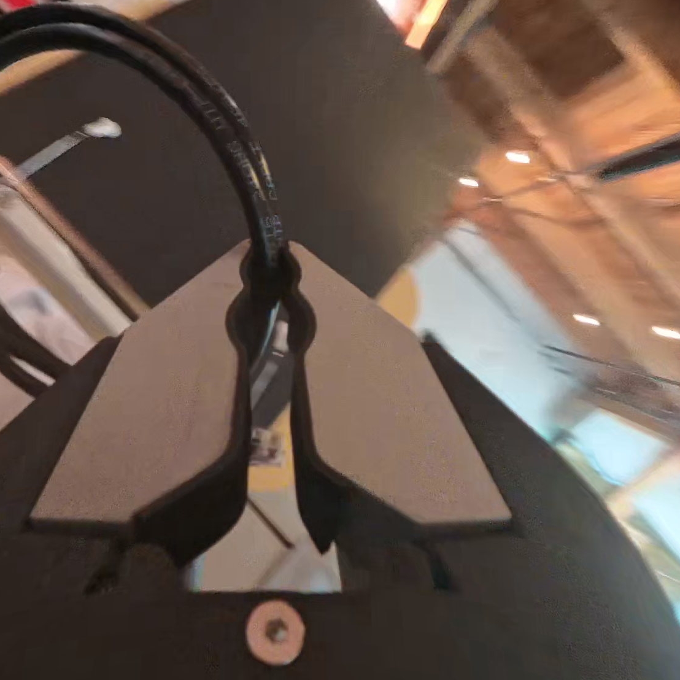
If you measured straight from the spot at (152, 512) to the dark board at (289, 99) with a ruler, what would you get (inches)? Close to 16.2 in.
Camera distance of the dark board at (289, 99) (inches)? I'd say 15.9 in.
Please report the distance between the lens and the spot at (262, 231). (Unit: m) About 0.118 m from the camera.
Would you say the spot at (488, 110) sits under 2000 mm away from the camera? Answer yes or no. No
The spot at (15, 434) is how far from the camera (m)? Close to 0.071 m.
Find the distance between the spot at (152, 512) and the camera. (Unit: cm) Depth: 6.4 cm.
